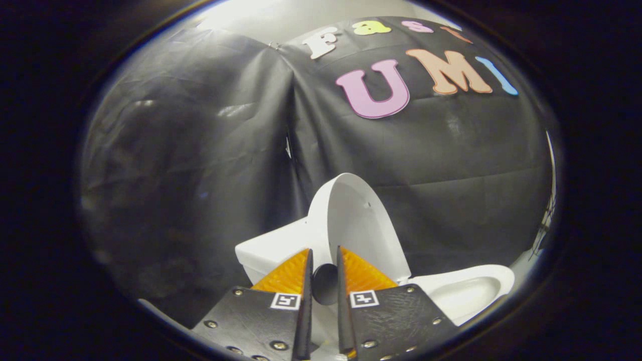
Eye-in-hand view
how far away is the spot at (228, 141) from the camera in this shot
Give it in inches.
Looking through the camera, the spot at (228, 141) is about 18.7 inches away.
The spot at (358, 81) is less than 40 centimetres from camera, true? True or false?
false
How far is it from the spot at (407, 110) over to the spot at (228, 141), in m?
The distance from the spot at (407, 110) to the spot at (228, 141) is 0.710 metres.
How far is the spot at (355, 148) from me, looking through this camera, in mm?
The range from the camera to the spot at (355, 148) is 722 millimetres.
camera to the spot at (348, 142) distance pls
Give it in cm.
The camera sees the spot at (348, 142) at a depth of 73.5 centimetres.
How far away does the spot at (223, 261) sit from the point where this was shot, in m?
From the viewpoint of this photo, the spot at (223, 261) is 0.407 metres away.
